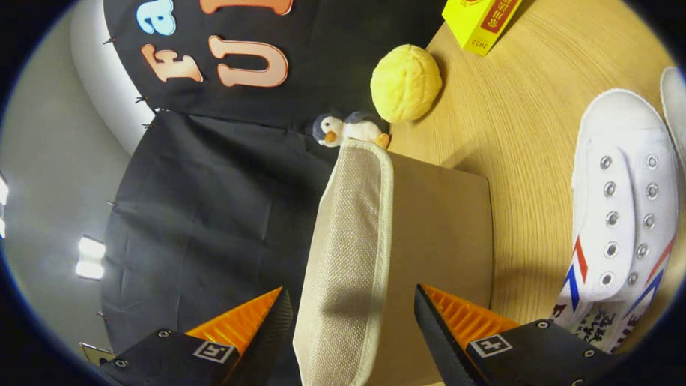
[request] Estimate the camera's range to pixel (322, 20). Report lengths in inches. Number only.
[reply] 20.3
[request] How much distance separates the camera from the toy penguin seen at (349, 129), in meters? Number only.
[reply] 0.640
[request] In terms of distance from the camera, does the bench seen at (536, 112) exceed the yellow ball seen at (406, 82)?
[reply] Nope.
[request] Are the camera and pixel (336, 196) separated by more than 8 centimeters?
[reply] Yep.
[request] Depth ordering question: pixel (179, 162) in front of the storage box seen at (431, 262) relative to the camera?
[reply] Nope.
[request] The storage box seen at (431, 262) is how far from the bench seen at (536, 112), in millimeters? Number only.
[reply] 198
